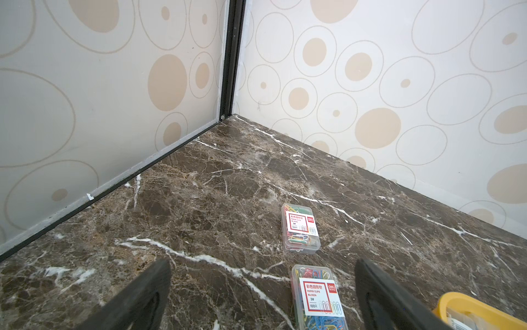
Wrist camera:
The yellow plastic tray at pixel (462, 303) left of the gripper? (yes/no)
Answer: no
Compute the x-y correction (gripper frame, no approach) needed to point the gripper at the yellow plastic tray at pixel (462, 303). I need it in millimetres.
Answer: 225mm right / 134mm down
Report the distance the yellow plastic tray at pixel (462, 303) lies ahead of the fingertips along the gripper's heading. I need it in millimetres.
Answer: 56mm
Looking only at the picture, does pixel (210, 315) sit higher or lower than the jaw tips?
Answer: lower
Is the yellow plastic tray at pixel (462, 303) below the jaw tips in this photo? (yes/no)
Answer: yes
